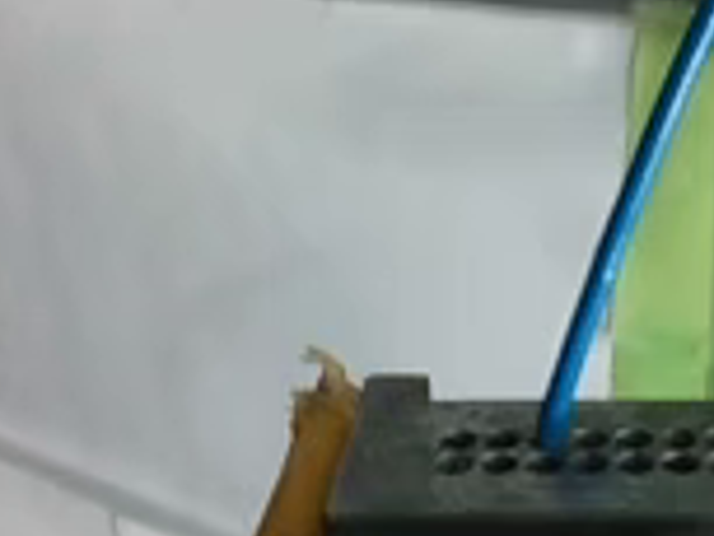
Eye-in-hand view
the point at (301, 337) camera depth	17.1 inches.
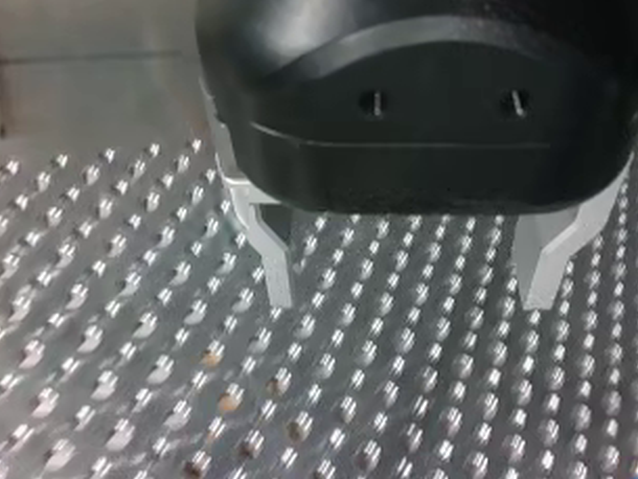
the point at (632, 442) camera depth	10.6 inches.
